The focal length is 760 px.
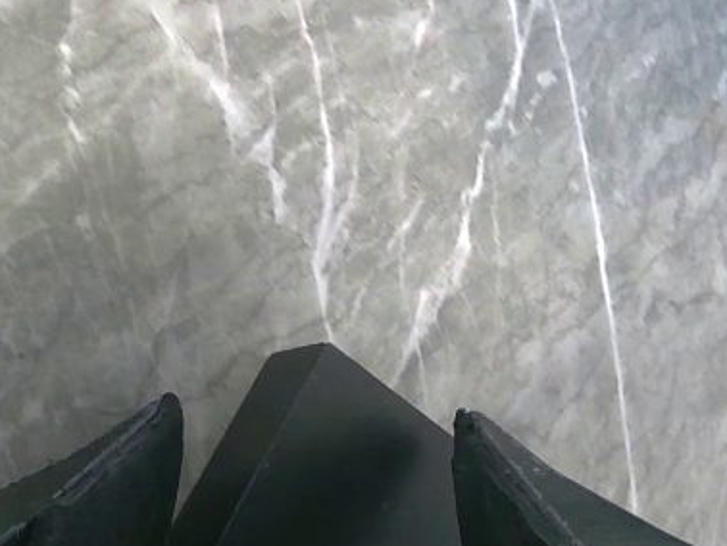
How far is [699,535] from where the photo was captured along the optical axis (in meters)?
0.251

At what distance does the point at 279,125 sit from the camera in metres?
0.179

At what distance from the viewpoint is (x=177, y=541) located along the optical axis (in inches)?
5.48

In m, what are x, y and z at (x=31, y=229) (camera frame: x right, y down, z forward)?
(-0.063, -0.008, 0.142)

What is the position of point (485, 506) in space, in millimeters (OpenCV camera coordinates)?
(19, 37, 117)

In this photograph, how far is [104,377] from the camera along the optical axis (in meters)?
0.146

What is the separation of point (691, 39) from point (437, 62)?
13.4 centimetres

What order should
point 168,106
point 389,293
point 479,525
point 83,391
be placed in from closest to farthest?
point 479,525
point 83,391
point 168,106
point 389,293

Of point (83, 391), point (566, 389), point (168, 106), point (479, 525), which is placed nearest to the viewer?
point (479, 525)

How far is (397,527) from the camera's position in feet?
0.479

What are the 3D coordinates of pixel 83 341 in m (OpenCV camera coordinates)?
(-0.054, 0.013, 0.144)

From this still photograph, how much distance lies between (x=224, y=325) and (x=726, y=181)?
21.8 centimetres

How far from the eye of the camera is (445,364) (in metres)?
0.197

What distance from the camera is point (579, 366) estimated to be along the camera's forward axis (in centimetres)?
22.8

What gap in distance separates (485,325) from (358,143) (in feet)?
0.198

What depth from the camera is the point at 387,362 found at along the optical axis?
0.186 metres

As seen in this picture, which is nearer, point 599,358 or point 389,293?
point 389,293

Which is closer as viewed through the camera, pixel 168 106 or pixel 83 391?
pixel 83 391

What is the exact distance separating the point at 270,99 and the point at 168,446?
8.5cm

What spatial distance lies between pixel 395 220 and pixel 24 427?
0.101 metres

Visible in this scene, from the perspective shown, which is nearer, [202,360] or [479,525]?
[479,525]

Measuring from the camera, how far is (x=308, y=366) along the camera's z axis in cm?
14.5

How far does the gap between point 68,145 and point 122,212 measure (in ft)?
0.054
